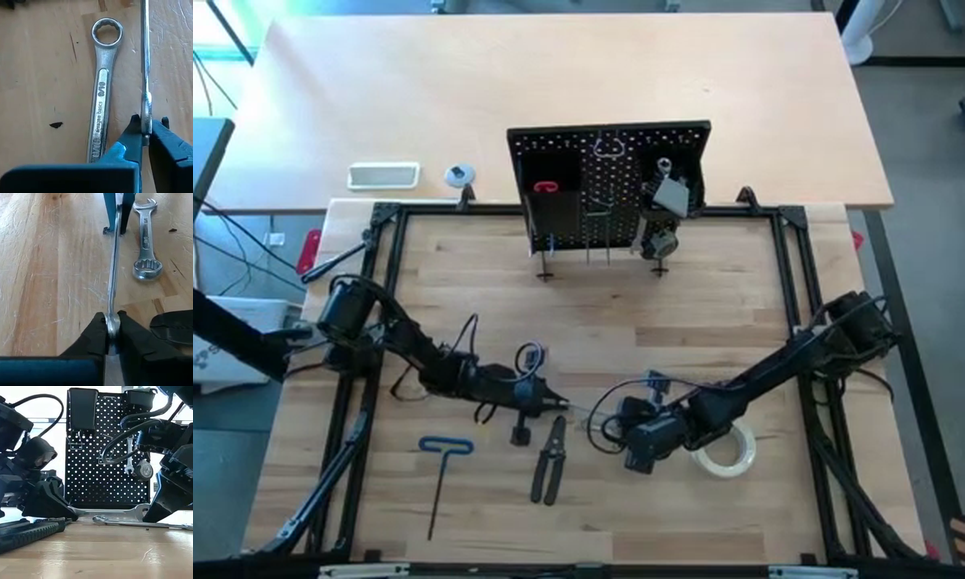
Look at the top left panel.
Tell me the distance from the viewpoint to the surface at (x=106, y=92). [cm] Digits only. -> 11.6
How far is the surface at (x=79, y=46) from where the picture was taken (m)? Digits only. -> 0.128
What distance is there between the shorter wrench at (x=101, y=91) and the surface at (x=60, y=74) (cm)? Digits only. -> 3.1
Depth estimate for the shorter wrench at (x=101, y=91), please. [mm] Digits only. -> 116
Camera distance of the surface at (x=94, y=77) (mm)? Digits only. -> 122
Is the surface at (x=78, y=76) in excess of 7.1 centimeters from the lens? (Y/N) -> Y
